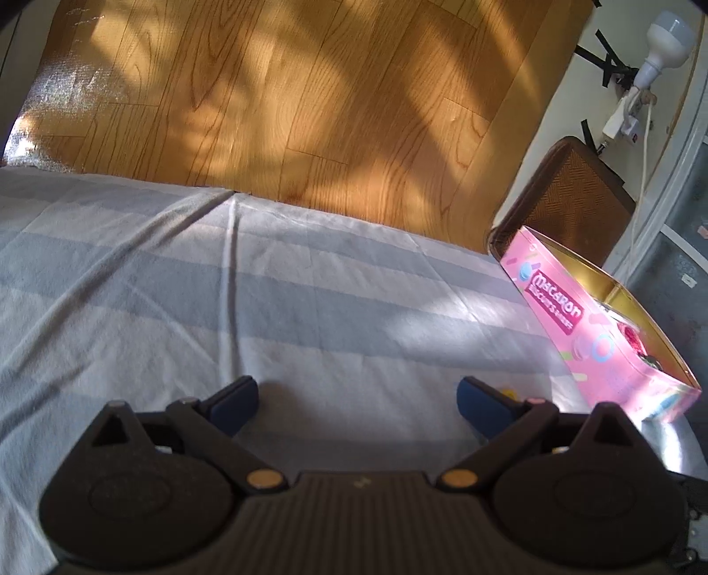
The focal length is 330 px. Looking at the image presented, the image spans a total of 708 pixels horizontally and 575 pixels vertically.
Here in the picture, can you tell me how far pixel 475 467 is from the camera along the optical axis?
0.204ft

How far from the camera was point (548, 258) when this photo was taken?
0.372 metres

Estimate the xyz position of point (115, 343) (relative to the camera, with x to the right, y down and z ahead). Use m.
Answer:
(-0.127, 0.021, 0.134)

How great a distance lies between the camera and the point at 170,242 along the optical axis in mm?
217

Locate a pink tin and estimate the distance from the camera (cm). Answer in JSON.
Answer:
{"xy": [588, 327], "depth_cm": 28.7}

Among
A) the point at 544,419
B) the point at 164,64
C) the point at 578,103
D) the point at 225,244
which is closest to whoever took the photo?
the point at 544,419

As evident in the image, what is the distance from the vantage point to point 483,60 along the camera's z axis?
34.4cm

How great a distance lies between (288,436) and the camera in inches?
5.56

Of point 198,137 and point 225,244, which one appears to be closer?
point 225,244

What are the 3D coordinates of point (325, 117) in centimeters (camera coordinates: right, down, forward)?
(-4.8, -23.8, 37.4)

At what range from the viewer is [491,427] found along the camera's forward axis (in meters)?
0.107

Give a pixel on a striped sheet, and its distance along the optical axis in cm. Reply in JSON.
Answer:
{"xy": [309, 309], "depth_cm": 22.0}

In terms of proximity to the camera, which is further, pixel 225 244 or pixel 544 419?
pixel 225 244

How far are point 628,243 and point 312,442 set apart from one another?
839 mm

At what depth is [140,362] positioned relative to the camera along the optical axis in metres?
0.135

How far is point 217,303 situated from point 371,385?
0.106 m

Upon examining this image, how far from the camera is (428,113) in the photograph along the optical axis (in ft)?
1.290

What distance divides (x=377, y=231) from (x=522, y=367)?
0.755 ft

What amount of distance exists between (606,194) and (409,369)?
0.611 metres
